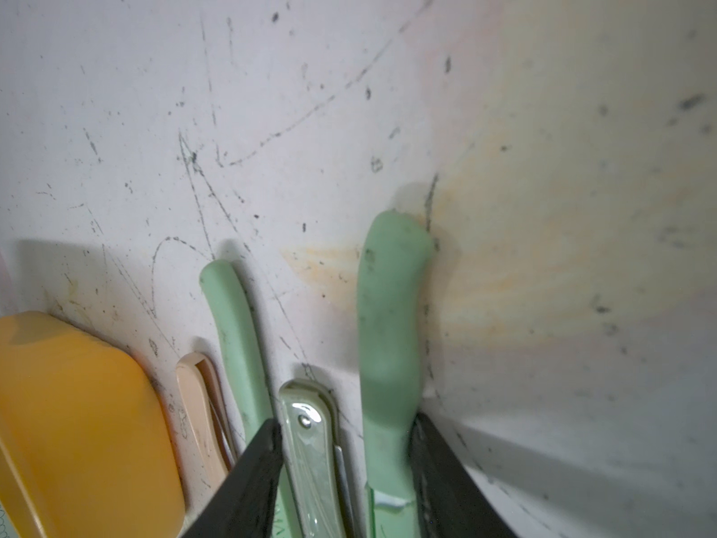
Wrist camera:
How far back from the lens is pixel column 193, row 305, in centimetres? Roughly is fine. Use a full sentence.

Pixel column 193, row 305 is at a depth of 14 cm.

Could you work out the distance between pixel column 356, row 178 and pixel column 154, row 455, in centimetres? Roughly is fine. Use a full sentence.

The distance separating pixel column 356, row 178 and pixel column 154, row 455 is roughly 20 cm.

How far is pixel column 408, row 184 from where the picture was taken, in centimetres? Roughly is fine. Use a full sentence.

From the lens, pixel column 408, row 184 is about 8 cm away.

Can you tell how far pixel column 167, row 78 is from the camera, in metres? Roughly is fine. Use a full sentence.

The camera sees pixel column 167, row 78 at a depth of 0.11 m.

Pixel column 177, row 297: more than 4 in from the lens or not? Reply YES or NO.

YES

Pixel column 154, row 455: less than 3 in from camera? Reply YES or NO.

NO

